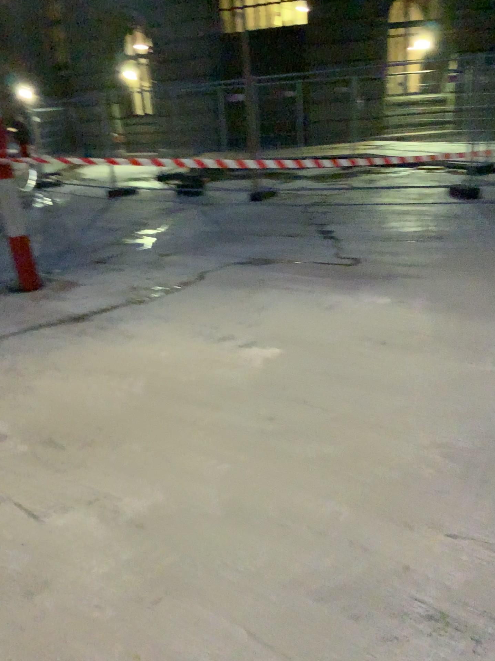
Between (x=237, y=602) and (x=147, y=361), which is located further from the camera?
(x=147, y=361)

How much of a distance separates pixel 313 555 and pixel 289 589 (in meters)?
0.16

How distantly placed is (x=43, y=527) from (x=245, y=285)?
125 inches

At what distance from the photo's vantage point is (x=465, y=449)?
2377 millimetres

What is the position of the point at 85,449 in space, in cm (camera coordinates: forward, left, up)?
(261, 77, -56)

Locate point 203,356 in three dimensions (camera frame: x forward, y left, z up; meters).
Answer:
(3.55, 0.28, -0.16)

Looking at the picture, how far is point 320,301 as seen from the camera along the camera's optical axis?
174 inches

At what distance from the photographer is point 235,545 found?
1.95 metres

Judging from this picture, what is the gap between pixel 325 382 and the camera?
10.1 feet

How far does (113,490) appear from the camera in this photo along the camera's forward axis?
2.29m

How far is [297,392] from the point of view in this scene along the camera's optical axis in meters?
3.00

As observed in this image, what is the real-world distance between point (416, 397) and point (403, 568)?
47.1 inches

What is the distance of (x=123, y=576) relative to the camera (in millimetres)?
1862

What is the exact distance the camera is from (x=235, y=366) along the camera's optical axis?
337cm

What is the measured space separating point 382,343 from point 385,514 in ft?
5.49

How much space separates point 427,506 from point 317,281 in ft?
10.2

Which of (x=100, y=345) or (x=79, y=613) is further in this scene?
(x=100, y=345)

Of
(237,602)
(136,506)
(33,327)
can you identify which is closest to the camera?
(237,602)

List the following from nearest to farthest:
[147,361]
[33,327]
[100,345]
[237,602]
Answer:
[237,602], [147,361], [100,345], [33,327]

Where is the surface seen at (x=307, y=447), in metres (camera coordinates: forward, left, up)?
(2.49, -0.27, -0.52)

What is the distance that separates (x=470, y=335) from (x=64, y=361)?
266cm

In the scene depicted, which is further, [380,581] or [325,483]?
[325,483]

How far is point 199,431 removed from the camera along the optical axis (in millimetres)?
2683
